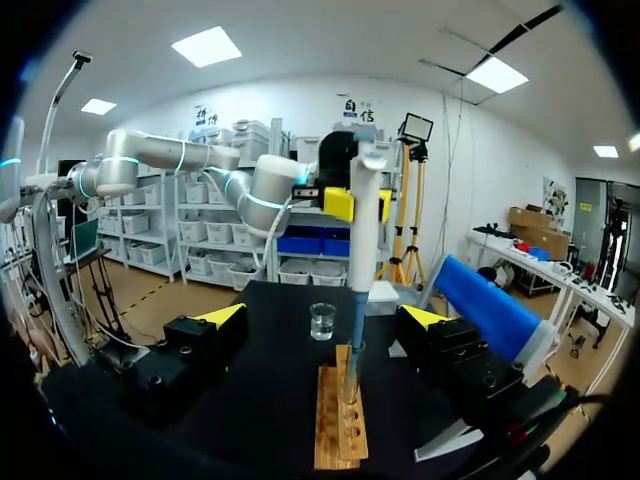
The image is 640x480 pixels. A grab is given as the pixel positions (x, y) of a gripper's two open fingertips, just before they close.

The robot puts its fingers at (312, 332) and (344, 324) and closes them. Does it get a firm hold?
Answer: No

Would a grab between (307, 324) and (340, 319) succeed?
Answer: Yes

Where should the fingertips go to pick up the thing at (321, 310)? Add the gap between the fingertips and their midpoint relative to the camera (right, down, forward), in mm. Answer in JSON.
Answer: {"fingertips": [[306, 318], [338, 319]], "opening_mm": 84, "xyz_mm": [-4, 220, 509]}

